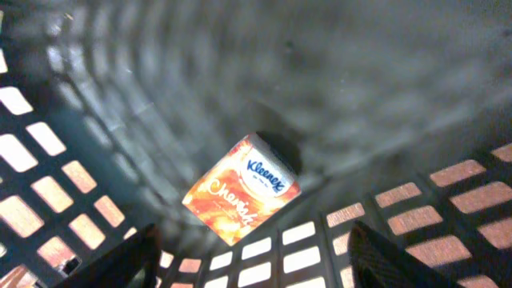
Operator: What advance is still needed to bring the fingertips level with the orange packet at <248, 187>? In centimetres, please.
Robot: Approx. 7.6 centimetres.
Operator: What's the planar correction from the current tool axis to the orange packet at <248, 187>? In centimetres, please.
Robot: Shift 0.5 centimetres to the left and 3.2 centimetres down.
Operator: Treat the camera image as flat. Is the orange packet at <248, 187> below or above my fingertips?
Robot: The orange packet at <248, 187> appears above the fingertips in the camera image.
